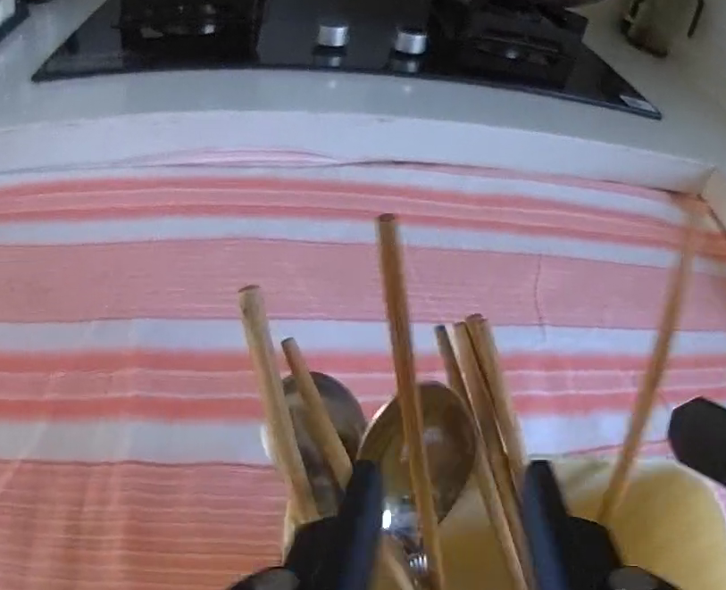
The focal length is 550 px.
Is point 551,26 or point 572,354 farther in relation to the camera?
point 551,26

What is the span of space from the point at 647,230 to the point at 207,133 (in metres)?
0.444

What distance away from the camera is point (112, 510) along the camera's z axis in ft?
0.860

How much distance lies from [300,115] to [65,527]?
0.377 metres

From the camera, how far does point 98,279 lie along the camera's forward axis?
0.377 metres

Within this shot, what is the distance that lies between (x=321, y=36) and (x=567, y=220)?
13.03 inches

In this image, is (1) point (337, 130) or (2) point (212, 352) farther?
(1) point (337, 130)

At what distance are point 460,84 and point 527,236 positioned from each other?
0.681 ft

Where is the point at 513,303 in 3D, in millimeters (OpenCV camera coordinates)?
(115, 6, 413)

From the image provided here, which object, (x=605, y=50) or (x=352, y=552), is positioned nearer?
(x=352, y=552)

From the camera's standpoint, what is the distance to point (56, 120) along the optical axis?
436 millimetres

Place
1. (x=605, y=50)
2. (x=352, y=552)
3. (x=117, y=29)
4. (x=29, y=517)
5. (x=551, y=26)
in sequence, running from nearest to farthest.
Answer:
1. (x=352, y=552)
2. (x=29, y=517)
3. (x=117, y=29)
4. (x=551, y=26)
5. (x=605, y=50)

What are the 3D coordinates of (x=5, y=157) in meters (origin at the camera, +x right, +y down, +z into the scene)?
(-0.350, -0.137, 0.443)

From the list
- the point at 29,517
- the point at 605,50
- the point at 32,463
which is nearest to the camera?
the point at 29,517

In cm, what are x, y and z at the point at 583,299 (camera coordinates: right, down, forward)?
(18.0, 0.2, 42.7)

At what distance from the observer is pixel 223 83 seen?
0.505 meters

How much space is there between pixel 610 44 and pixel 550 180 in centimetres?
53.1

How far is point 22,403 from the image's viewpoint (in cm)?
29.8

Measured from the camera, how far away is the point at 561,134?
1.722 feet

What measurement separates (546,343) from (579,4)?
523 mm

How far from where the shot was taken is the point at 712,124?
2.205 feet

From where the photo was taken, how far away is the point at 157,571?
243 millimetres

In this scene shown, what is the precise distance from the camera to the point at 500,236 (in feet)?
1.547
